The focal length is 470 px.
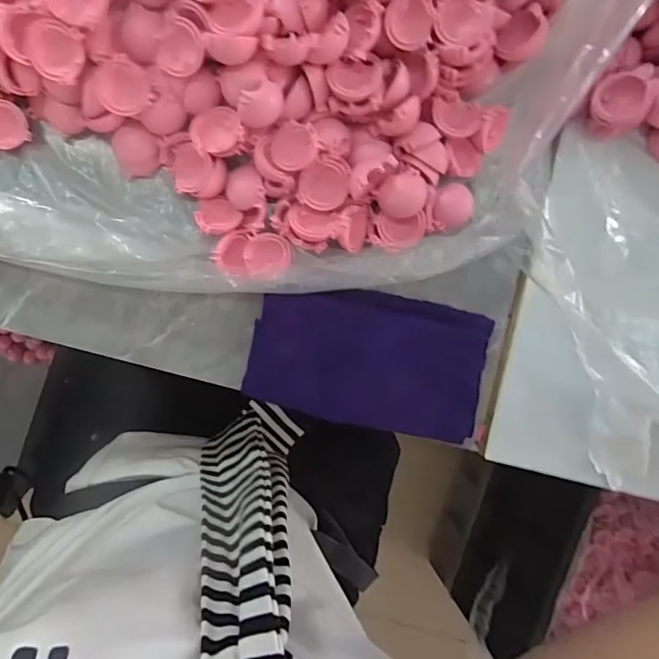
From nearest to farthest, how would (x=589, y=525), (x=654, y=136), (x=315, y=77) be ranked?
(x=315, y=77)
(x=654, y=136)
(x=589, y=525)

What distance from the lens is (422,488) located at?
1237mm

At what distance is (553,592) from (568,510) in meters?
0.141

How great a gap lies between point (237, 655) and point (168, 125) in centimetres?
26.7

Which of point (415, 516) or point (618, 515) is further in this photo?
point (415, 516)

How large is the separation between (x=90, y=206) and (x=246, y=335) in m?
0.133

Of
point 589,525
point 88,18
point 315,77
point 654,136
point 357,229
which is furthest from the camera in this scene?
point 589,525

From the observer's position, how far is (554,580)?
0.919 m

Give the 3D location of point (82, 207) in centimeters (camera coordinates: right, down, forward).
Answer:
(-16.0, -8.0, 27.5)

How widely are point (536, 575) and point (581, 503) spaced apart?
0.157m

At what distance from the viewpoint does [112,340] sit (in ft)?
0.973

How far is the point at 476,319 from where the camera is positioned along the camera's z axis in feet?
1.085

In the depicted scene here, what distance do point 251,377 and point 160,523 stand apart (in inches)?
4.61

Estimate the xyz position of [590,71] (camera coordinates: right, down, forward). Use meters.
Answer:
(0.136, -0.139, 0.251)

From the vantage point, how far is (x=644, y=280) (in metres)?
0.350

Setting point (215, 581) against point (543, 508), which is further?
point (543, 508)

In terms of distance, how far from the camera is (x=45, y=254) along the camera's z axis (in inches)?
9.94

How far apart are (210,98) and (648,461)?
37.1 cm

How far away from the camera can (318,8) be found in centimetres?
23.5

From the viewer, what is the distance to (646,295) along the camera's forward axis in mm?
353

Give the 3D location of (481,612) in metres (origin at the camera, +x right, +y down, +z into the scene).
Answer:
(0.261, 0.500, 1.009)

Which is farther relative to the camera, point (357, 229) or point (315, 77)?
point (357, 229)

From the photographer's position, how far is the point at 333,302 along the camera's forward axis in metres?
0.311
